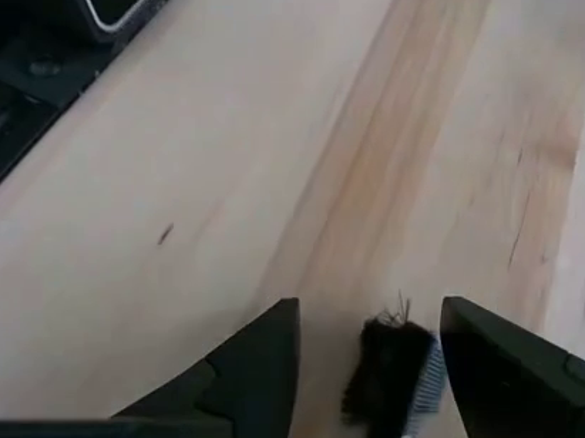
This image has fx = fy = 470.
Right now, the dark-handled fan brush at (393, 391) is 1.5 cm from the gripper tips.
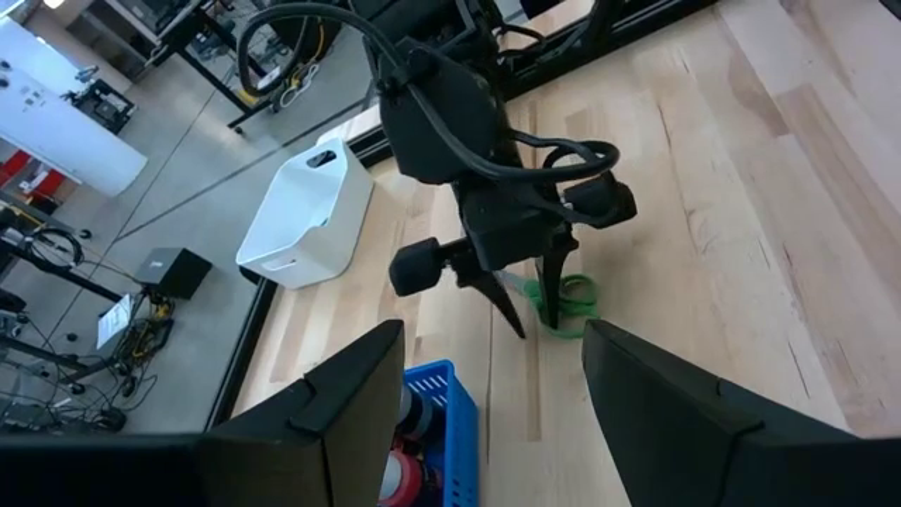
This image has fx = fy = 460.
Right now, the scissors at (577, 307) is 27.6 cm from the gripper tips.
